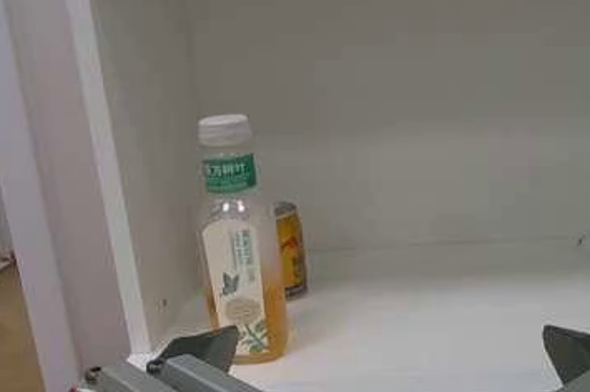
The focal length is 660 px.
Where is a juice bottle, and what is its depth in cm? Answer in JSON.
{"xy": [235, 225], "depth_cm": 51.0}
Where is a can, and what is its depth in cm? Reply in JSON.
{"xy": [291, 230], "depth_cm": 64.1}
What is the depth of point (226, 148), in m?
0.509
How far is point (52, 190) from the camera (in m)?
0.792
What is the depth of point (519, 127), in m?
0.744
